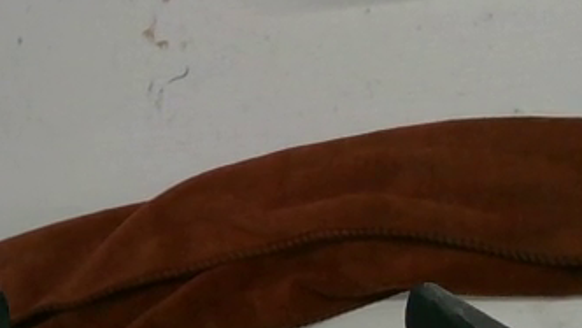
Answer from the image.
What distance along the pointing axis separates the jaws from the rust-brown towel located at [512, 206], in m? Round it. Digits only. 0.15
If you want to line up with the rust-brown towel, is it a left or a right move? right
